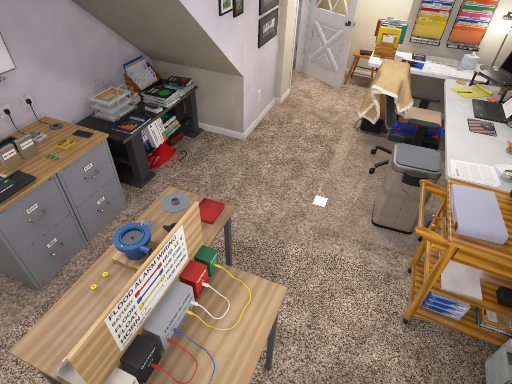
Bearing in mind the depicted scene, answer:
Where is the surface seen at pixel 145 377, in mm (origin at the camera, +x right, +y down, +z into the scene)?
(-381, 640, 1156)

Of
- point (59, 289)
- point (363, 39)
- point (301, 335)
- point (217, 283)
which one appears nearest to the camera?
point (217, 283)

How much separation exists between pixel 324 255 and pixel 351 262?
0.691 ft

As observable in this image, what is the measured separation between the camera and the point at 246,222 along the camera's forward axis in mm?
2895

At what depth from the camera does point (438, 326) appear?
7.303ft

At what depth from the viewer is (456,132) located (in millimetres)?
2682

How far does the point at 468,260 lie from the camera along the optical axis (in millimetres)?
1722

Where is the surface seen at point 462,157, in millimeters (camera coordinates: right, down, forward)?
(1490, -249, 2418)

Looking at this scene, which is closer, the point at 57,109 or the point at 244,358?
the point at 244,358

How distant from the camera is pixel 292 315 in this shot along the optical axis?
88.90 inches

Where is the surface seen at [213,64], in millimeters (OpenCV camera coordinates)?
(-415, -1244, 3271)

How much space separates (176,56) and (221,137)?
0.99 metres

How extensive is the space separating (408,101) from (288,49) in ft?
6.37

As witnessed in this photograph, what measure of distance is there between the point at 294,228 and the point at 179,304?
1710mm

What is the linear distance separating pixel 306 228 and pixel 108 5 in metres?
2.35

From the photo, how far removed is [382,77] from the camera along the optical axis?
9.400ft

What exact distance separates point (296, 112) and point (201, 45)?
1.88 meters

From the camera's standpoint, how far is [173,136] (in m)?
3.74

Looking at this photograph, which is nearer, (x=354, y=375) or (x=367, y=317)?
(x=354, y=375)

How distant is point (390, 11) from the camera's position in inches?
185.83

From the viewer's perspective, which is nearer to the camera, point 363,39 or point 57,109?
point 57,109

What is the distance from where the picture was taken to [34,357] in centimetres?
122.8

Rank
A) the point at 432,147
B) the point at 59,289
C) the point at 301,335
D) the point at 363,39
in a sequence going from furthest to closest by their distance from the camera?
1. the point at 363,39
2. the point at 432,147
3. the point at 59,289
4. the point at 301,335
